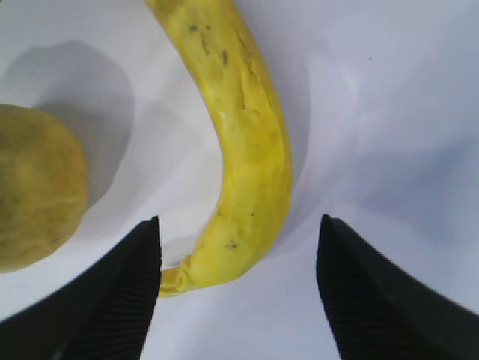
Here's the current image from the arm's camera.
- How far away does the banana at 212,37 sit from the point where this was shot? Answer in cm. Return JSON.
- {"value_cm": 15.1}
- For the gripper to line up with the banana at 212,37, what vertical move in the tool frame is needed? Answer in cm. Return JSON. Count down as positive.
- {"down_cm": -5.9}
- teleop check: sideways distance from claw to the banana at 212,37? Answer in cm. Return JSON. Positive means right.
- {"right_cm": -0.9}
